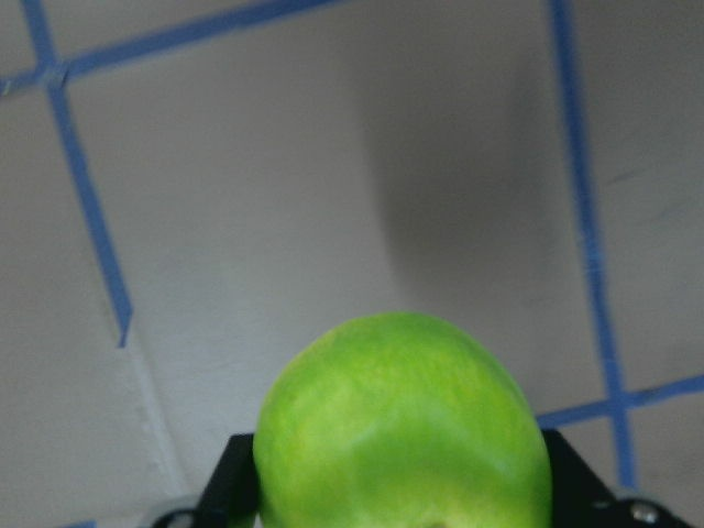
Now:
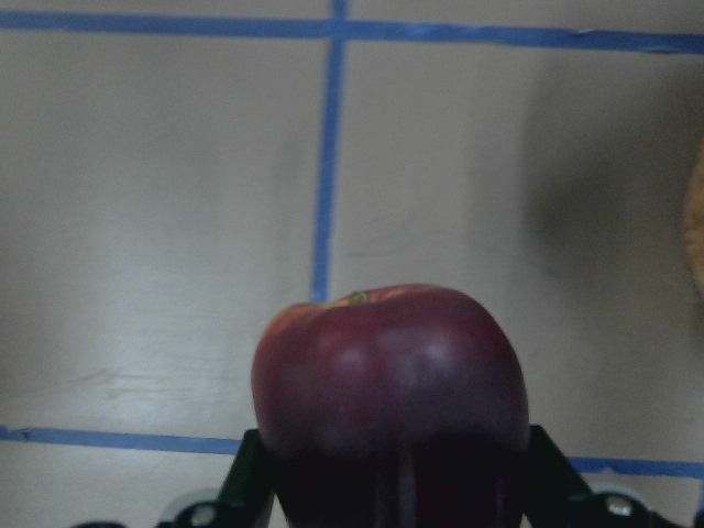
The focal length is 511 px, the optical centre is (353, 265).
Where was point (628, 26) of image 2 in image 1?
out of view
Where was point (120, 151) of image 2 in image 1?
[334, 145]
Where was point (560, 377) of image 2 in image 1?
out of view
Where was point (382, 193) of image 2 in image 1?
[633, 103]
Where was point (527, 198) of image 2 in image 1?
out of view
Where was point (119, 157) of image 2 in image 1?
[335, 153]
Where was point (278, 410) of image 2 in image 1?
moved
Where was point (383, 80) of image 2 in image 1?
out of view
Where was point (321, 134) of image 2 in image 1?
[553, 58]
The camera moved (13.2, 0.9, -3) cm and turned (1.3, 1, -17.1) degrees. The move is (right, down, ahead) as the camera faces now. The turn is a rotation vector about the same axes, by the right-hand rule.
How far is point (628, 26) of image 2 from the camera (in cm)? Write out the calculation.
Match in image 1: out of view, so can't triangulate
Depth ≈ 26.2 cm
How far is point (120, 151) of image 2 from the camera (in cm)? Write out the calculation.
Match in image 1: (334, 145)
Lens distortion: small
With the camera's turn undone = (334, 145) rotated by (-1.3, -1, 17.1) degrees = (360, 155)
Disparity in x = 360 − 120 = 240 px
Pixels from centre = 360 − 353 = 7 px
Depth = (focal length × move right − pixels from centre × move ahead) ÷ disparity = (511 × 13.2 − 7 × (-3)) ÷ 240 = (6745.2 − (-21)) ÷ 240 = 6766.2 ÷ 240 = 28.2 cm
